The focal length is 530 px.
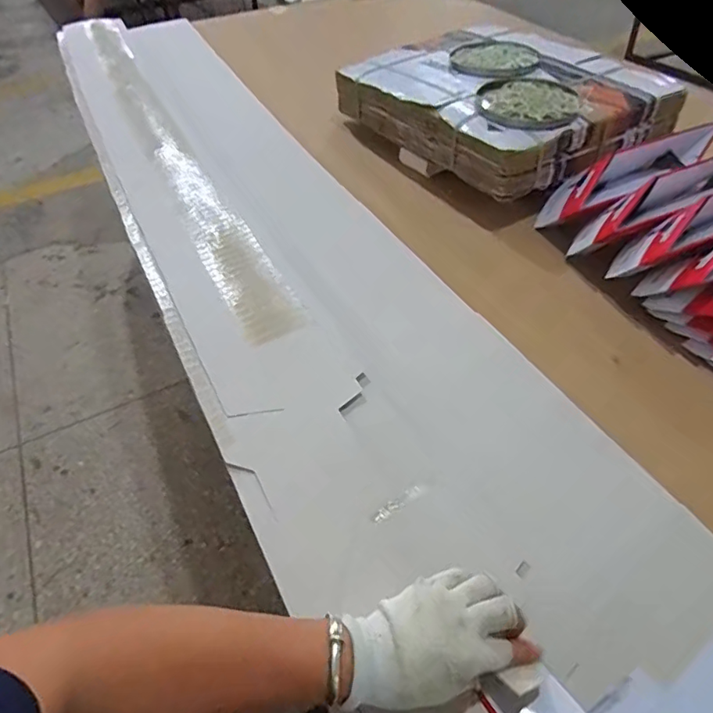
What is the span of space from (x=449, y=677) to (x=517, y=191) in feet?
2.375

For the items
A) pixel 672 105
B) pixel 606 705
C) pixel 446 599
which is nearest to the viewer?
pixel 606 705

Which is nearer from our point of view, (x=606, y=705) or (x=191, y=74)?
(x=606, y=705)

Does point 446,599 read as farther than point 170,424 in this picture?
No

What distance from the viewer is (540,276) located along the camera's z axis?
819 mm

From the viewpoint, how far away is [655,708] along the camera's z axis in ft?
1.126

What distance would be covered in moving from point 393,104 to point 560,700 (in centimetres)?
96.3

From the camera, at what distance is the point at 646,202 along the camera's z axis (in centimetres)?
76.0

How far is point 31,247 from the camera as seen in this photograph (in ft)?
7.200

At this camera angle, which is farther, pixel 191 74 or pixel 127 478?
pixel 191 74

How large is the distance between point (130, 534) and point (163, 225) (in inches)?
32.72

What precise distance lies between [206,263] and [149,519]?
826 millimetres

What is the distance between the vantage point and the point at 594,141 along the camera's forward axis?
875 mm

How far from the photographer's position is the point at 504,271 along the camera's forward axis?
85.6 cm

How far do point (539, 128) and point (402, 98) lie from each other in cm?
26.8

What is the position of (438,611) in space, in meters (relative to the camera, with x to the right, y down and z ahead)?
(0.061, 0.189, 0.391)

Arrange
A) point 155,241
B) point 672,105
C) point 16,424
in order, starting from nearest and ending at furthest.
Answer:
1. point 155,241
2. point 672,105
3. point 16,424

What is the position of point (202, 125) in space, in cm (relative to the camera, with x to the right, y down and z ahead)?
(-51.0, -76.3, 173.7)

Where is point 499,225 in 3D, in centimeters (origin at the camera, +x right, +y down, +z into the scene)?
(24.1, -22.1, 89.0)

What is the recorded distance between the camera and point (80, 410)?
5.186 ft

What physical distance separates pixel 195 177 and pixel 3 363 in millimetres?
1248

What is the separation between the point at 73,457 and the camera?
1.469 meters

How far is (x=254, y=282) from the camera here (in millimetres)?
750
